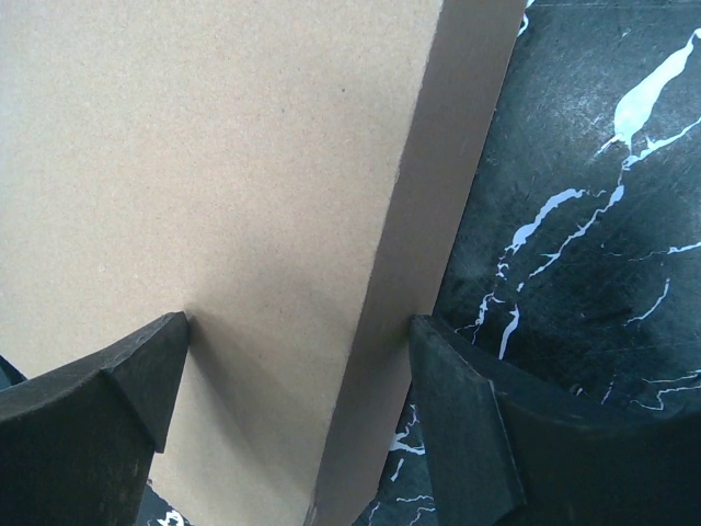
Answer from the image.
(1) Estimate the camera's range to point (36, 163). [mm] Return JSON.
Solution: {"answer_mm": 177}
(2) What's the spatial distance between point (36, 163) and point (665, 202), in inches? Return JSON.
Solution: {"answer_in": 8.4}
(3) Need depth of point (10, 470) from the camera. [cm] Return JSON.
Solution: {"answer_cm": 6.0}
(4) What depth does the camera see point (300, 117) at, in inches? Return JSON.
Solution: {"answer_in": 4.5}
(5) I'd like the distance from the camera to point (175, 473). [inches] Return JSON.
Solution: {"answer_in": 6.1}
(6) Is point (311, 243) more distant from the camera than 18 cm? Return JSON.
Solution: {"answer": false}
